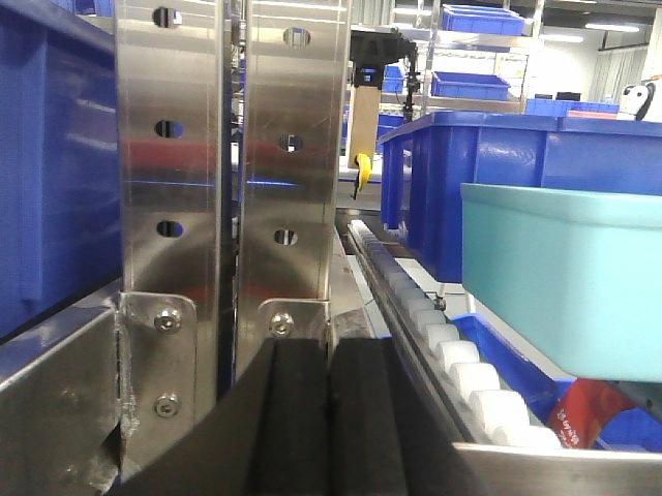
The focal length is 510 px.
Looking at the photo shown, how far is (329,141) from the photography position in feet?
0.826

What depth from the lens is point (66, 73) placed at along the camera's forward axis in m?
0.267

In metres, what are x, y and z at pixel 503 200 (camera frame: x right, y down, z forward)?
(0.146, -0.020, 0.402)

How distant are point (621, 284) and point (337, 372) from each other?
23.6 centimetres

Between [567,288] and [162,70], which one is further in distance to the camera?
[567,288]

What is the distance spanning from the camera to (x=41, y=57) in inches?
9.66

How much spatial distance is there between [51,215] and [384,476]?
0.839 ft

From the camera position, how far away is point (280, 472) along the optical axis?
7.6 cm

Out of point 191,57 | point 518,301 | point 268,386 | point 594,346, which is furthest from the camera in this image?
point 518,301

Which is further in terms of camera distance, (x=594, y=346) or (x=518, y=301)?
(x=518, y=301)

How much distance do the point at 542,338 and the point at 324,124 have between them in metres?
0.200

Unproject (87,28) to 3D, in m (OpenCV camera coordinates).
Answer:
(-0.118, -0.102, 0.265)

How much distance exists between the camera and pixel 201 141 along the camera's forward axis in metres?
0.244

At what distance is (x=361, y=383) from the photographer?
0.316ft

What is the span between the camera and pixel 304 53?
23.7cm

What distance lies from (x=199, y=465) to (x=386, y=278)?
1.780ft

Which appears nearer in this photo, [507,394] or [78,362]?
[78,362]

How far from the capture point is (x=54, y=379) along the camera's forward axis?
226mm

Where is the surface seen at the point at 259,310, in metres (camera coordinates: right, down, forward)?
(-0.031, 0.045, 0.273)

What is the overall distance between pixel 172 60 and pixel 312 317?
0.480 feet

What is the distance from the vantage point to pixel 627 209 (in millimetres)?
265

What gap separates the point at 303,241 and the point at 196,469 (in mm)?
192

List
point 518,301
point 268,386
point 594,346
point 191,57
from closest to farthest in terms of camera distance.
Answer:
point 268,386 → point 191,57 → point 594,346 → point 518,301
